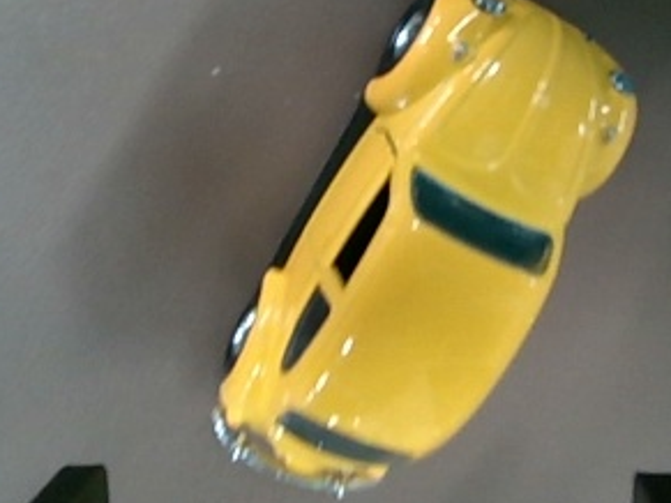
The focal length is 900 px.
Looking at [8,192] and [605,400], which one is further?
[605,400]

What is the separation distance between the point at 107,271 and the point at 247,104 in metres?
0.045

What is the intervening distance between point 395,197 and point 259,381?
4.7 cm

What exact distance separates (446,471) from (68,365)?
8.9cm

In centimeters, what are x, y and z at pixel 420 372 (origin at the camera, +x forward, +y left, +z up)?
(16.2, -1.5, -2.1)

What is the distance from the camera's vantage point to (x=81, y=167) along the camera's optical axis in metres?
0.179

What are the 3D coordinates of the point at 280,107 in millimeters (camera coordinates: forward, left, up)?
(177, 11, 29)

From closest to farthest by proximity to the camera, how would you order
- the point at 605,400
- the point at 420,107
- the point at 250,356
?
1. the point at 420,107
2. the point at 250,356
3. the point at 605,400

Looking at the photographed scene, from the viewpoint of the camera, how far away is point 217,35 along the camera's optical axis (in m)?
0.170

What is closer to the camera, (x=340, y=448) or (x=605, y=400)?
(x=340, y=448)

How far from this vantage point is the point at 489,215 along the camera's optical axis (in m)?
0.156

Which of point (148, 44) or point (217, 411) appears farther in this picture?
point (217, 411)

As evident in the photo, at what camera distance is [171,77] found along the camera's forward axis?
0.568ft

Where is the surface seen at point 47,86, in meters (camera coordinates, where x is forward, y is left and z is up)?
(0.172, 0.054, 0.031)

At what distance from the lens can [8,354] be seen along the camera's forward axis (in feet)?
0.636

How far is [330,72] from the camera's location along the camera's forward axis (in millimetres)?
175

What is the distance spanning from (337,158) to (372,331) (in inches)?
1.57

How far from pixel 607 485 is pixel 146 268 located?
0.406ft

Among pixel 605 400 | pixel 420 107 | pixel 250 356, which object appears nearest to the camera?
pixel 420 107

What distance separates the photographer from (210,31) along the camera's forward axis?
0.170 m

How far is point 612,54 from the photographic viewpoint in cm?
17.8

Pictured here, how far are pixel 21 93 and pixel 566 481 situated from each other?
0.497 ft

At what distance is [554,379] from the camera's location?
0.208 metres
